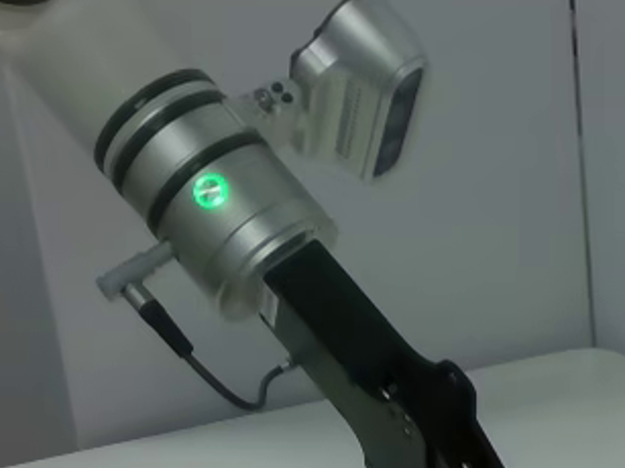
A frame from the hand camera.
depth of the spot at <398, 255>
=> 89 cm.
what is distance of the spot at <404, 192> to the camera
=> 88 cm.
Could you check if the spot at <169, 399> is closer to the camera than 200 cm?
=> Yes.
How far is the spot at <178, 385> from where the picture was taken?
=> 87 cm.
